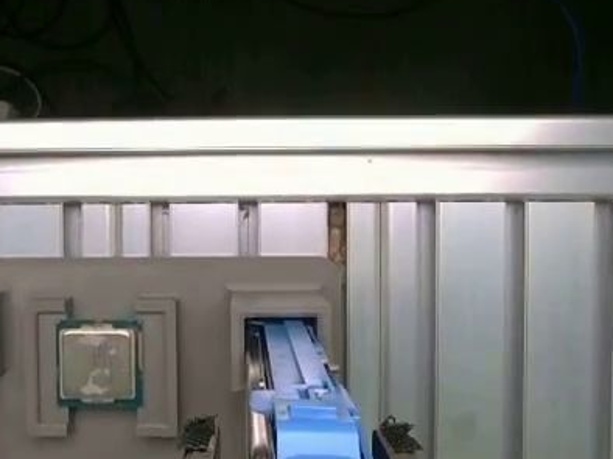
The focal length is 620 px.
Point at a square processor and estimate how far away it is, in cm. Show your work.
Position in the image: (100, 374)
Edges: (99, 321), (99, 405)
Apparent size = 405 - 321 = 84 px
Physical size ≈ 3.6 cm
Depth = focal length × physical size / apparent size = 620 × 3.6 / 84 = 26.6 cm
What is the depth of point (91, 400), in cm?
26.0
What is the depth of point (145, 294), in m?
0.267
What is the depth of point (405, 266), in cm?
27.6
